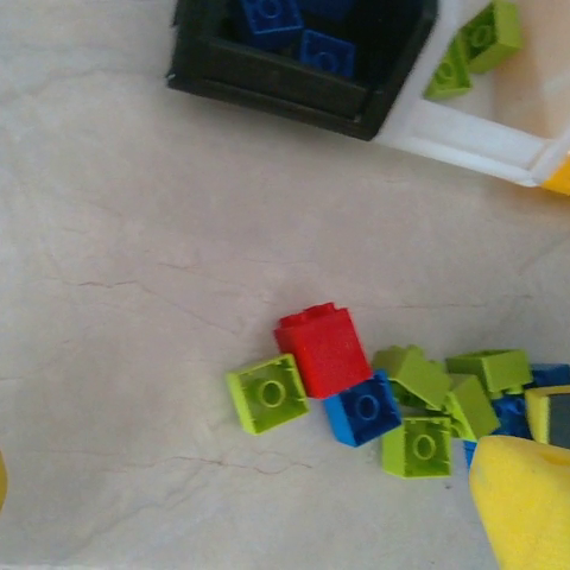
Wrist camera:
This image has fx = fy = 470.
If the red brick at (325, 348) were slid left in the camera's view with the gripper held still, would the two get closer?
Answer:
yes
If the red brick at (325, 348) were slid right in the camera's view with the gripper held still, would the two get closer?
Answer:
no
